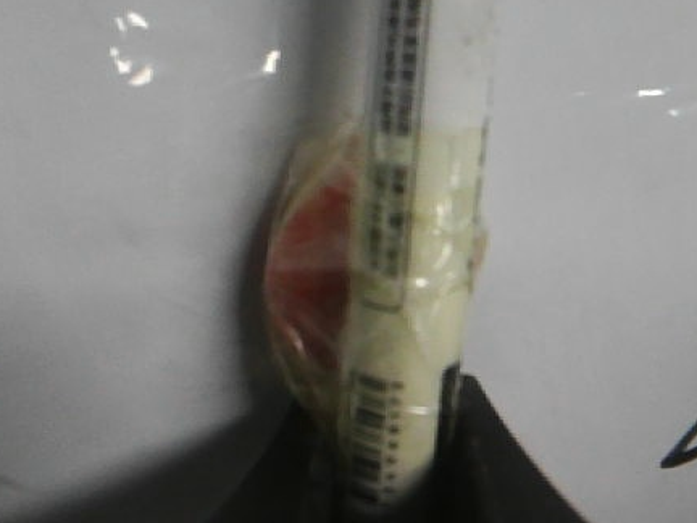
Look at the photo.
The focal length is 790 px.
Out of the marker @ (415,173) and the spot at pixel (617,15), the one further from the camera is the spot at pixel (617,15).
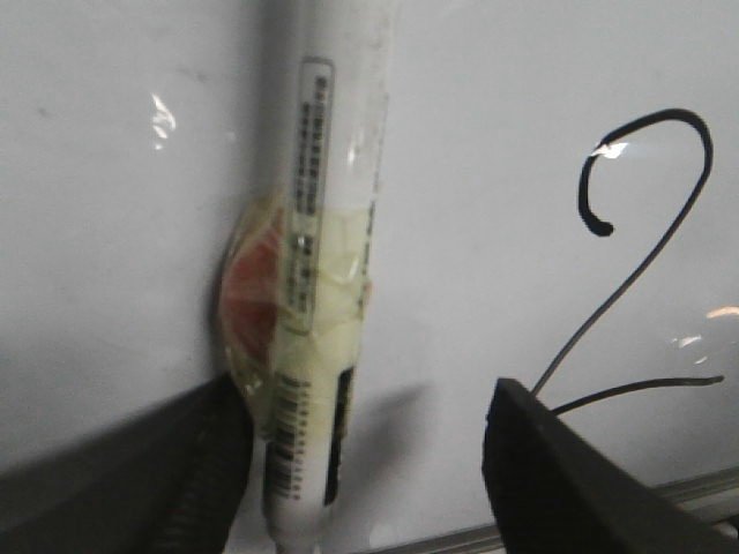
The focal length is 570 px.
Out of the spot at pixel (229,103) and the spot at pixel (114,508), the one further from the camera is the spot at pixel (229,103).
